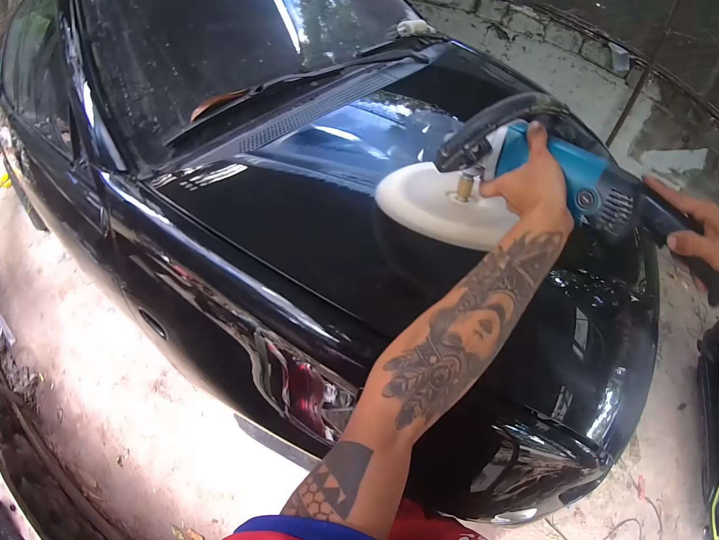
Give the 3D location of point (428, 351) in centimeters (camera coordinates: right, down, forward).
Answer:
(5.5, 6.6, 26.5)

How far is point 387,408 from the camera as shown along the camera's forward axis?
25.3 cm

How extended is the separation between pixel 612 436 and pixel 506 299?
18.71 inches

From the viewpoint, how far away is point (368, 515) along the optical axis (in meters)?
0.173

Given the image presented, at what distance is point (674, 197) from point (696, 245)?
0.186 ft

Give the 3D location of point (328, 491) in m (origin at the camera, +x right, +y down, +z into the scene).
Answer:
(-0.026, 0.149, 0.194)

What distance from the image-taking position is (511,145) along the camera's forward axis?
1.087ft

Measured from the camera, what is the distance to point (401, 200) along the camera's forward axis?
0.422 metres

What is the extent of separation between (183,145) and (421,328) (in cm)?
48.3

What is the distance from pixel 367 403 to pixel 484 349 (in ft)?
0.355

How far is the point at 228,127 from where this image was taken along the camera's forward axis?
52.2cm

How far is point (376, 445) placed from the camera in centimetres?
22.8

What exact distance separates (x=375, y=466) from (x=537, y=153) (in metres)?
0.318

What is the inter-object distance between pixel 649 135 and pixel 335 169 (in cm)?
255.9

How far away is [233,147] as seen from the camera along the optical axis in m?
0.502

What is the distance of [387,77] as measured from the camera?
2.416 ft

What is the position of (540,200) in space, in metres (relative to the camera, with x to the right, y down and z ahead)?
(0.166, -0.065, 0.277)

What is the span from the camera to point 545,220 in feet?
0.886
